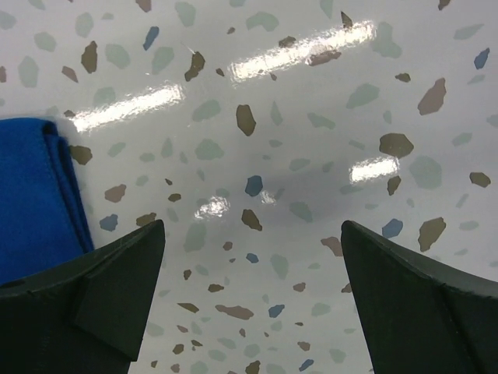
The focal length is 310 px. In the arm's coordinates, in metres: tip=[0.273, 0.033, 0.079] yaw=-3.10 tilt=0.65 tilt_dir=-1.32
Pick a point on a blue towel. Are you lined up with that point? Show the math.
Blue towel: at (43, 226)
Going straight down, the gripper lands at: (268, 193)
Offset right in the image ≈ -0.179 m
Offset up in the image ≈ -0.033 m
Image right, in the arm's axes = (cos(yaw), sin(yaw)) = (cos(-3.10), sin(-3.10)) = (-0.999, -0.042)
Image up, in the arm's axes = (-sin(yaw), cos(yaw)) = (0.042, -0.999)
Move = offset right × image right + offset up × image up = -0.179 × (-0.999, -0.042) + (-0.033) × (0.042, -0.999) = (0.177, 0.040) m
Target = tip + move = (0.273, 0.033) + (0.177, 0.040) = (0.450, 0.073) m
Length of the move = √(0.177² + 0.040²) = 0.181 m
Lined up (within 0.02 m)? 0.181 ≥ 0.02, so no
